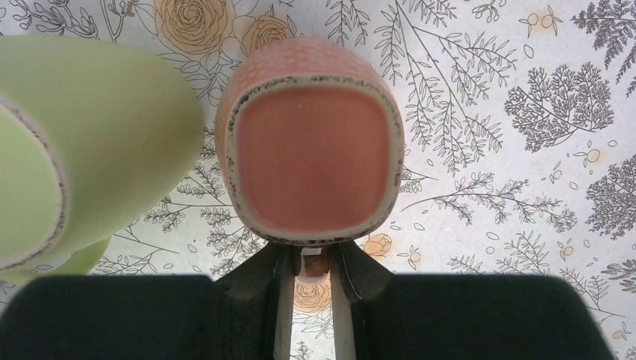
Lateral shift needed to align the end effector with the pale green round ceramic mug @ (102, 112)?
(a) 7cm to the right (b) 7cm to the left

b

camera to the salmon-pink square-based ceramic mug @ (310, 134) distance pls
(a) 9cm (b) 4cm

a

